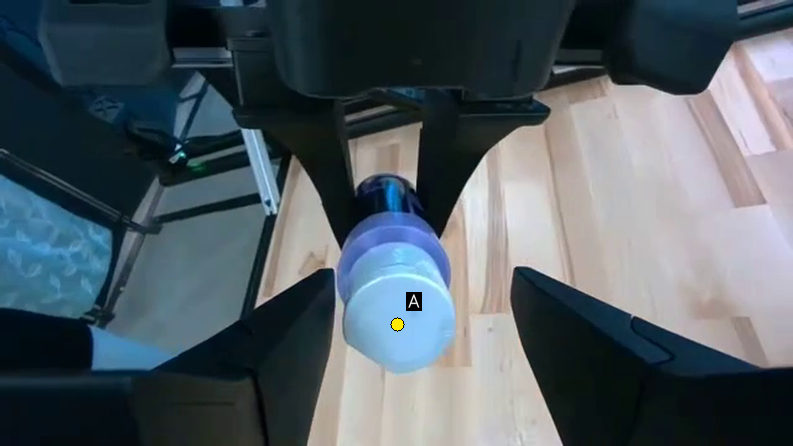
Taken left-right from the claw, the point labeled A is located 1 cm to the left.
